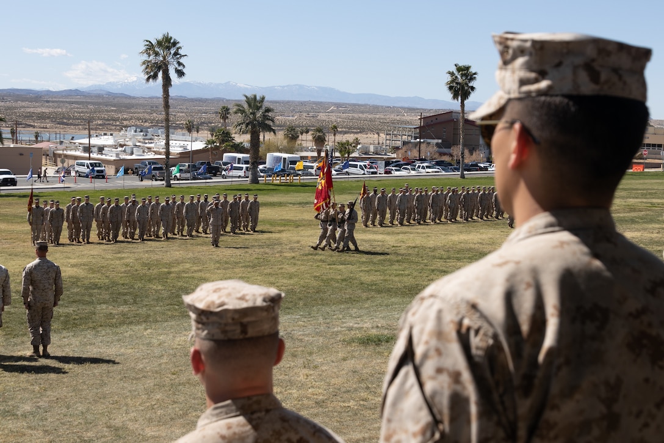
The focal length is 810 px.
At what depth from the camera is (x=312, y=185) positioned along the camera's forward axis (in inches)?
2142

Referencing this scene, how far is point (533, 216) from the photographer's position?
1.92 meters

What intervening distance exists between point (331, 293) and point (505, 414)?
15410 mm

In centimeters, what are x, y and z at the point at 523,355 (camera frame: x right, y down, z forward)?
(41, 28, 171)

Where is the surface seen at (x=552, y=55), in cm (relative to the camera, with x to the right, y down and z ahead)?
(50, -38, 183)

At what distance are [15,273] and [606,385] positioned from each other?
1985 cm

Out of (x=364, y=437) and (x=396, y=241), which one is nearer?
(x=364, y=437)

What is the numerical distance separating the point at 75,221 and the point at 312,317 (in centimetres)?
1470

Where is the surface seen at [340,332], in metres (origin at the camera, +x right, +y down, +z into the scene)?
(0.14, 1.77, 12.82)

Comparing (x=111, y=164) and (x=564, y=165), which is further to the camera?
(x=111, y=164)

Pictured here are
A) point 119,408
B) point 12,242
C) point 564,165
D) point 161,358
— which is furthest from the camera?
point 12,242

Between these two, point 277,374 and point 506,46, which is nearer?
point 506,46

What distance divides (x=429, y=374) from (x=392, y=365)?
0.10 metres

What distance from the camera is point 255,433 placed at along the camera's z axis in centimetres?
274

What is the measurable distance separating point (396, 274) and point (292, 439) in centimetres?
1679

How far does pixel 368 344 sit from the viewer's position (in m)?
11.9

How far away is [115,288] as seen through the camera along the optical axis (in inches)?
699

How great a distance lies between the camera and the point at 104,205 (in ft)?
88.7

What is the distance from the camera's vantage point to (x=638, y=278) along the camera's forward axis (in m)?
1.89

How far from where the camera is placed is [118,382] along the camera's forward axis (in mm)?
10359

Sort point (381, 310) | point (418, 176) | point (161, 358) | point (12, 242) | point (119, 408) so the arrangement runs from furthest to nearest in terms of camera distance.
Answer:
point (418, 176) → point (12, 242) → point (381, 310) → point (161, 358) → point (119, 408)

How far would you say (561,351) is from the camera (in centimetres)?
172

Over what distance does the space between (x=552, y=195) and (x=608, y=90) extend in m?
0.27
